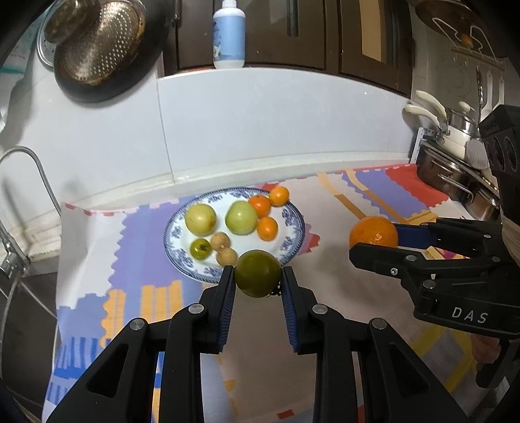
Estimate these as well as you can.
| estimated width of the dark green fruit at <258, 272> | 3 centimetres |
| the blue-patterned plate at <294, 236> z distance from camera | 28 centimetres |
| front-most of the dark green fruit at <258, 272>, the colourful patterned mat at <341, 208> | the dark green fruit |
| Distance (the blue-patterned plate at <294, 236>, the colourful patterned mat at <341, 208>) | 14 centimetres |
